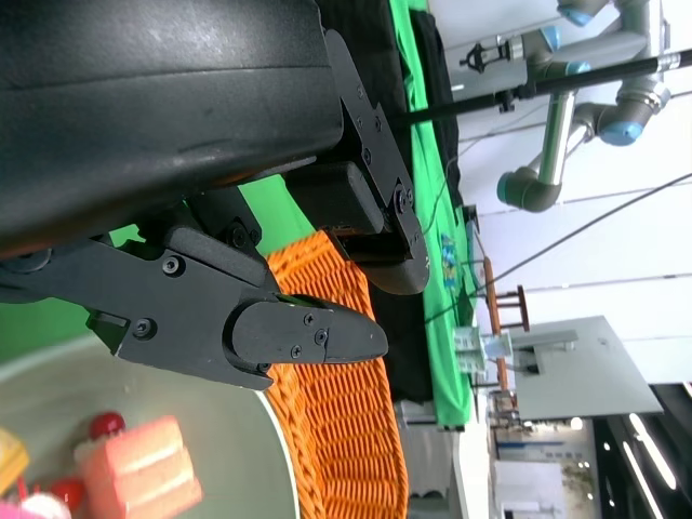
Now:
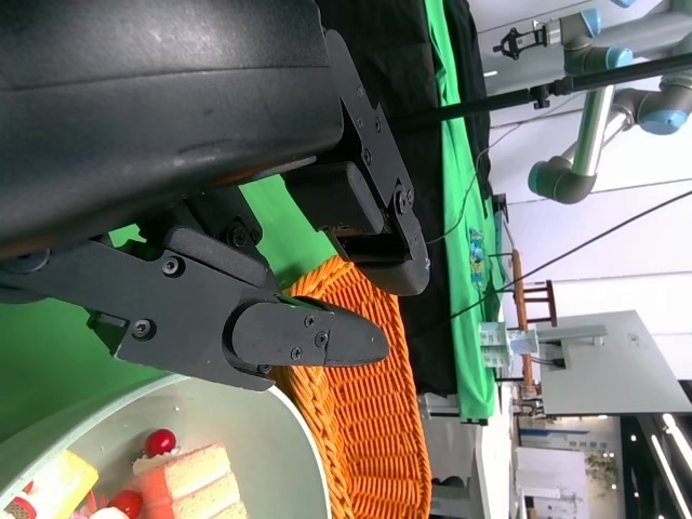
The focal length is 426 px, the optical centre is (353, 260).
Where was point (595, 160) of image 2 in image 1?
[559, 170]
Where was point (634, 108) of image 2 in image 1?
[593, 121]
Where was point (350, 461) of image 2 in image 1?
[323, 463]
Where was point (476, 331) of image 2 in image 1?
[450, 336]
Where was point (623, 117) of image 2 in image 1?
[584, 129]
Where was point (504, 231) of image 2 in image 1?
[475, 241]
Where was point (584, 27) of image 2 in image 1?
[544, 43]
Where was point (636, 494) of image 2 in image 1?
[611, 503]
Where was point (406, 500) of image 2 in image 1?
[382, 502]
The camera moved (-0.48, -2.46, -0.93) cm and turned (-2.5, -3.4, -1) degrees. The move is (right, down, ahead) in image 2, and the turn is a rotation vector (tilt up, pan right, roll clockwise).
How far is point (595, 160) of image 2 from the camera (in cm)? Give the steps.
Match in image 1: (559, 170)
Lens distortion: small
Without the rotation = (559, 170) rotated by (2.5, 3.4, 1) degrees = (595, 151)
Shift in y = 151 - 160 = -9 px, too small to triangulate
Depth by eye ~ 126.0 cm
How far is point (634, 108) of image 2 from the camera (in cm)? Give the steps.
Match in image 1: (593, 121)
Lens distortion: small
Without the rotation = (593, 121) rotated by (2.5, 3.4, 1) degrees = (634, 99)
Shift in y = 99 - 108 = -9 px, too small to triangulate
Depth by eye ~ 139.6 cm
